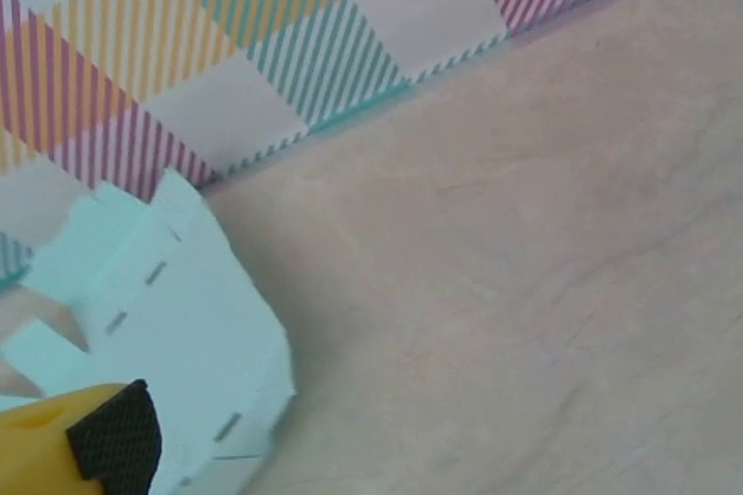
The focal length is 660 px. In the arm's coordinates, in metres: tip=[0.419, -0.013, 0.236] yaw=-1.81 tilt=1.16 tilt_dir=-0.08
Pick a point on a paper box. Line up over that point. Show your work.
Paper box: pixel (176, 315)
Going straight down, the gripper lands: below the picture
Gap right in the picture ~ -0.290 m
Gap up in the picture ~ 0.165 m
Picture right, in the arm's axes = (cos(yaw), sin(yaw)) = (cos(-1.81), sin(-1.81)) = (-0.237, -0.972)
Picture up, in the arm's axes = (-sin(yaw), cos(yaw)) = (0.972, -0.237)
Move = gap right * picture right + gap up * picture up = -0.290 * (-0.237, -0.972) + 0.165 * (0.972, -0.237) = (0.229, 0.243) m
New position = tip + move = (0.419, -0.013) + (0.229, 0.243) = (0.648, 0.230) m
Distance to move = sqrt(0.229**2 + 0.243**2) = 0.334 m
Lined up to begin with (within 0.02 m)? 0.334 >= 0.02, so no
